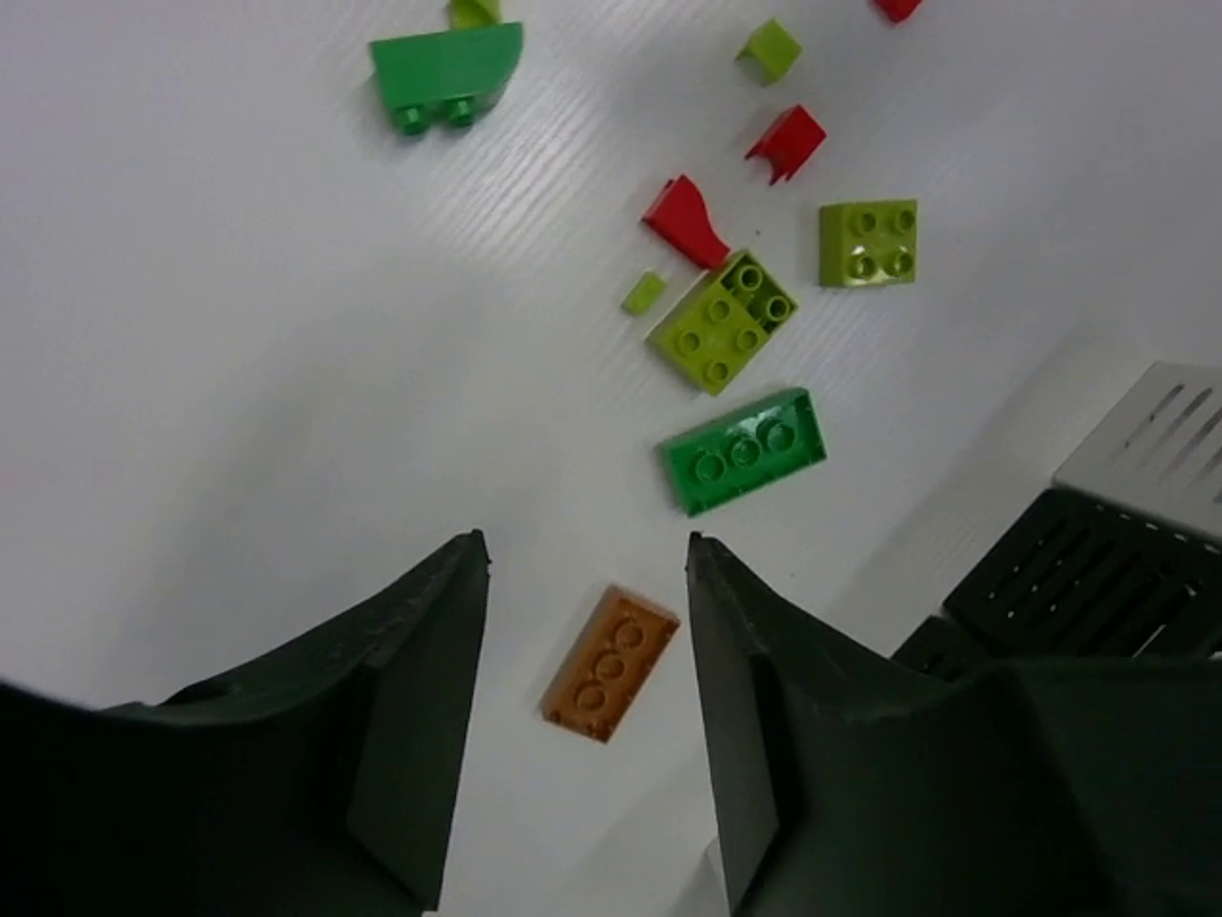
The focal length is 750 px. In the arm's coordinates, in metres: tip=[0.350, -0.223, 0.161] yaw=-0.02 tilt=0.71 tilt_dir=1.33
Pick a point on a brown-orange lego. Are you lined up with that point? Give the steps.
Brown-orange lego: pixel (631, 631)
Where the gripper would land, going straight down: (529, 438)
Gap right in the image: about 0.040 m
Gap up in the image: about -0.084 m
Image right, in the arm's axes = (cos(yaw), sin(yaw)) = (cos(-0.02), sin(-0.02)) = (1.000, -0.020)
Image up, in the arm's axes = (-sin(yaw), cos(yaw)) = (0.020, 1.000)
Move = gap right * image right + gap up * image up = 0.040 * (1.000, -0.020) + (-0.084) * (0.020, 1.000) = (0.038, -0.085) m
Goal = tip + move = (0.350, -0.223) + (0.038, -0.085) = (0.388, -0.308) m
Distance to move = sqrt(0.038^2 + (-0.085)^2) = 0.093 m
Lined up (within 0.02 m)? 0.093 >= 0.02, so no
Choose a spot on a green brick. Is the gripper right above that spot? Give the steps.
Green brick: pixel (867, 239)
Where the gripper would land, going straight down: (529, 438)
Gap right in the image: about 0.130 m
Gap up in the image: about 0.075 m
Image right, in the arm's axes = (cos(yaw), sin(yaw)) = (cos(-0.02), sin(-0.02)) = (1.000, -0.020)
Image up, in the arm's axes = (-sin(yaw), cos(yaw)) = (0.020, 1.000)
Move = gap right * image right + gap up * image up = 0.130 * (1.000, -0.020) + 0.075 * (0.020, 1.000) = (0.132, 0.072) m
Goal = tip + move = (0.350, -0.223) + (0.132, 0.072) = (0.482, -0.151) m
Distance to move = sqrt(0.132^2 + 0.072^2) = 0.150 m
Lined up (within 0.02 m)? 0.150 >= 0.02, so no
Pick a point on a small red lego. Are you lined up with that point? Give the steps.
Small red lego: pixel (795, 134)
Where the gripper would land, going straight down: (529, 438)
Gap right in the image: about 0.099 m
Gap up in the image: about 0.111 m
Image right, in the arm's axes = (cos(yaw), sin(yaw)) = (cos(-0.02), sin(-0.02)) = (1.000, -0.020)
Image up, in the arm's axes = (-sin(yaw), cos(yaw)) = (0.020, 1.000)
Move = gap right * image right + gap up * image up = 0.099 * (1.000, -0.020) + 0.111 * (0.020, 1.000) = (0.101, 0.109) m
Goal = tip + move = (0.350, -0.223) + (0.101, 0.109) = (0.451, -0.114) m
Distance to move = sqrt(0.101^2 + 0.109^2) = 0.149 m
Lined up (within 0.02 m)? 0.149 >= 0.02, so no
